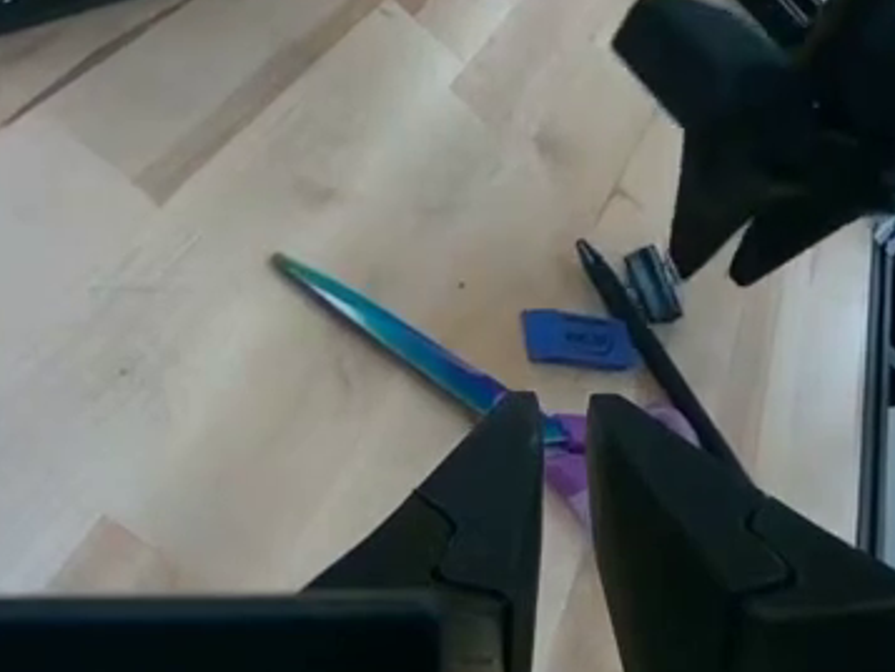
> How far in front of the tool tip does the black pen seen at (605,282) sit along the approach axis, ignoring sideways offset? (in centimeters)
Approx. 22.5 centimeters.
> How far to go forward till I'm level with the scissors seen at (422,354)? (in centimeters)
Approx. 15.0 centimeters.
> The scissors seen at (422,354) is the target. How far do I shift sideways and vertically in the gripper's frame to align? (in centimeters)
3.4 centimeters left and 5.9 centimeters down.
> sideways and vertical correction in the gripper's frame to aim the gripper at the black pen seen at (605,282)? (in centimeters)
3.6 centimeters right and 6.0 centimeters down.
